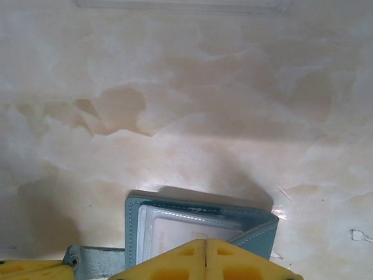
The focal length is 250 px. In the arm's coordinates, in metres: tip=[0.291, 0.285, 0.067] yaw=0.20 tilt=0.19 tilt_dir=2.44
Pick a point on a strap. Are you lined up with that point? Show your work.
Strap: at (96, 263)
Going straight down, the gripper lands at: (217, 188)
Offset right in the image ~ -0.078 m
Offset up in the image ~ -0.053 m
Image right, in the arm's axes = (cos(yaw), sin(yaw)) = (cos(0.20), sin(0.20)) = (0.980, 0.199)
Image up, in the arm's axes = (-sin(yaw), cos(yaw)) = (-0.199, 0.980)
Move = offset right * image right + offset up * image up = -0.078 * (0.980, 0.199) + (-0.053) * (-0.199, 0.980) = (-0.066, -0.067) m
Target = tip + move = (0.291, 0.285) + (-0.066, -0.067) = (0.225, 0.218) m
Distance to move = sqrt((-0.066)**2 + (-0.067)**2) = 0.094 m
Lined up (within 0.02 m)? 0.094 >= 0.02, so no
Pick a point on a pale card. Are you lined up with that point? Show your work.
Pale card: at (176, 232)
Going straight down, the gripper lands at: (217, 188)
Offset right in the image ~ -0.024 m
Offset up in the image ~ -0.026 m
Image right, in the arm's axes = (cos(yaw), sin(yaw)) = (cos(0.20), sin(0.20)) = (0.980, 0.199)
Image up, in the arm's axes = (-sin(yaw), cos(yaw)) = (-0.199, 0.980)
Move = offset right * image right + offset up * image up = -0.024 * (0.980, 0.199) + (-0.026) * (-0.199, 0.980) = (-0.018, -0.030) m
Target = tip + move = (0.291, 0.285) + (-0.018, -0.030) = (0.273, 0.255) m
Distance to move = sqrt((-0.018)**2 + (-0.030)**2) = 0.035 m
Lined up (within 0.02 m)? 0.035 >= 0.02, so no
